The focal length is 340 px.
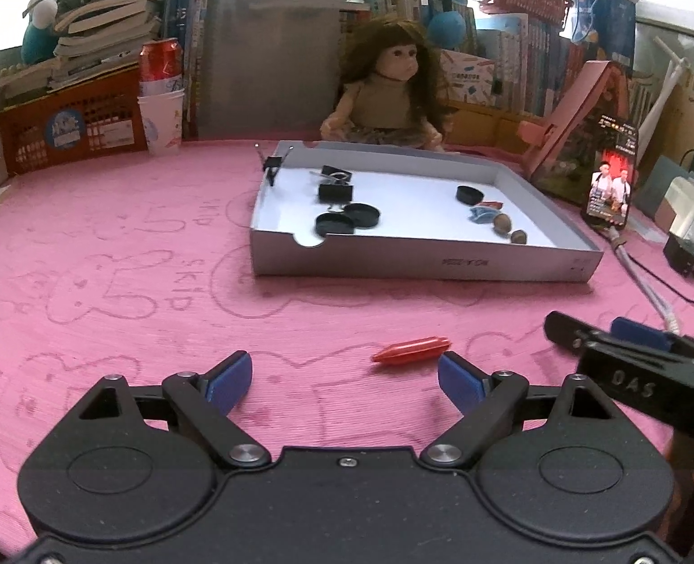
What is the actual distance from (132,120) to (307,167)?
1.113 feet

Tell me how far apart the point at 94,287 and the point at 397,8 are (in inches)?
25.36

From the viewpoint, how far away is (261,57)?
1.489 feet

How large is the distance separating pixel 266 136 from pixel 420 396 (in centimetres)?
48.9

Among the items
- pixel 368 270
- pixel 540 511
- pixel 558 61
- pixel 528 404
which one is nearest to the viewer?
pixel 540 511

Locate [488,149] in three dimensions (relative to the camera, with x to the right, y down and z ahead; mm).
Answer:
(276, -256, 579)

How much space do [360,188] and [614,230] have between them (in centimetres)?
35.5

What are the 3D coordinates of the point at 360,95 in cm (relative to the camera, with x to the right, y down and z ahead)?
(2.0, -28.2, 45.4)

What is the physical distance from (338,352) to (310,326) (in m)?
0.025

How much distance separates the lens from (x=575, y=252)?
0.782ft

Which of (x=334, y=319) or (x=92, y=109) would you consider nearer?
(x=334, y=319)

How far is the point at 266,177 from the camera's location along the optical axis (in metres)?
0.289

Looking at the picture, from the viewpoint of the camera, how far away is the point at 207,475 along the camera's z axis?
51 mm

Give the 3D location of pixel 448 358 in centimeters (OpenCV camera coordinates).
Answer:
(4.2, 3.2, 13.2)

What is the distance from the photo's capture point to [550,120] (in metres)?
0.454

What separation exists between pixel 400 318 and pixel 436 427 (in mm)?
77

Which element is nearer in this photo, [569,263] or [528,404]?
[528,404]

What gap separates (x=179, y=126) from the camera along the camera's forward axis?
1.427ft

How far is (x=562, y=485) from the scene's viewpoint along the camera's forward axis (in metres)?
0.044

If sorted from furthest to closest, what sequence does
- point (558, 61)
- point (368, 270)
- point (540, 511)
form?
point (558, 61)
point (368, 270)
point (540, 511)

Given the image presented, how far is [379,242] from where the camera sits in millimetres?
215

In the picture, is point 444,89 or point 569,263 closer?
point 569,263

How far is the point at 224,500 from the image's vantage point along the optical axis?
0.152 feet
